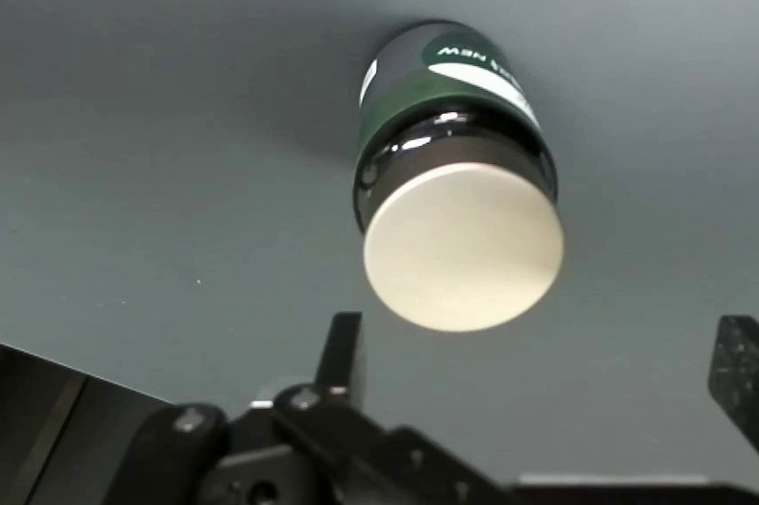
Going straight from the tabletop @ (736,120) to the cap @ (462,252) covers 18 cm.
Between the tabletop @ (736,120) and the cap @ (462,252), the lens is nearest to the cap.
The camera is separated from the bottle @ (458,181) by 16 cm.
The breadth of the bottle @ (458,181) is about 6 cm.
